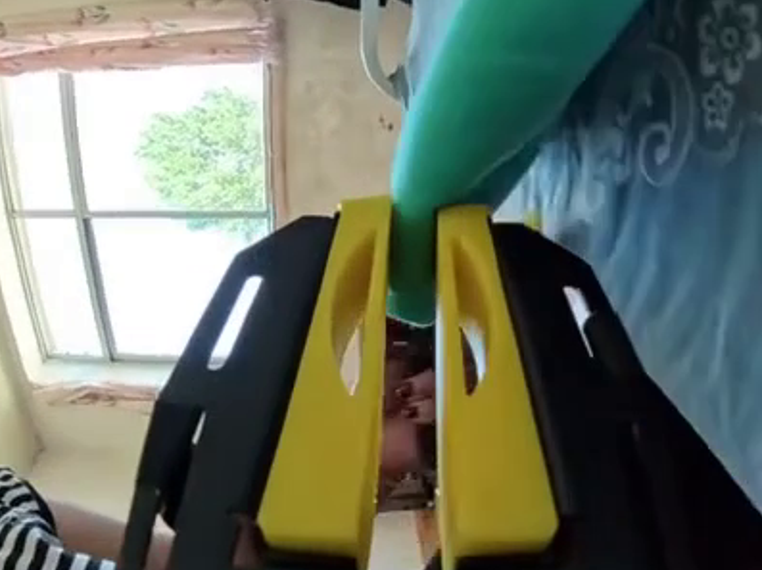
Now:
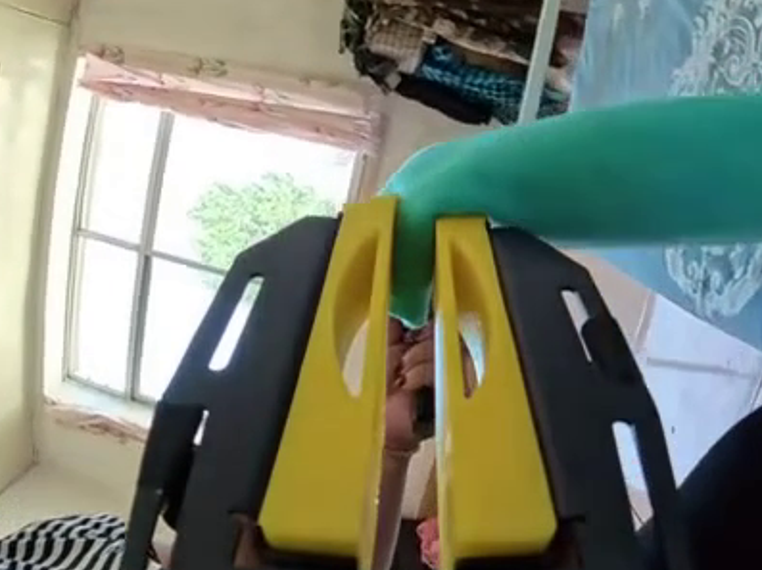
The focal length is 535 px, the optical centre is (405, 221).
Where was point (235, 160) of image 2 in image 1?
[152, 95]
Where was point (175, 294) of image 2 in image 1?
[122, 247]
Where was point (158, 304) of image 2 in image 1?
[108, 261]
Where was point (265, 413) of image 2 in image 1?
on the gripper
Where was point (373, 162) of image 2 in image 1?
[279, 70]
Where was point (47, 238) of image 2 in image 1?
out of view
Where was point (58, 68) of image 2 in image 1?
out of view
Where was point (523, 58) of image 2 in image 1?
out of view
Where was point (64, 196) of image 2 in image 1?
out of view
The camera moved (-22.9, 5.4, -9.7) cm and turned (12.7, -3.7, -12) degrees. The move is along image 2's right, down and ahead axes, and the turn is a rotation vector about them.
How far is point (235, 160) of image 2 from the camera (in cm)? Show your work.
Same point in image 1: (152, 95)
Lens distortion: too large to triangulate
Depth by eye ≈ 370.7 cm
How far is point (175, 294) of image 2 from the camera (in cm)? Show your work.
Same point in image 1: (122, 247)
Lens distortion: too large to triangulate
Depth by eye ≈ 389.8 cm
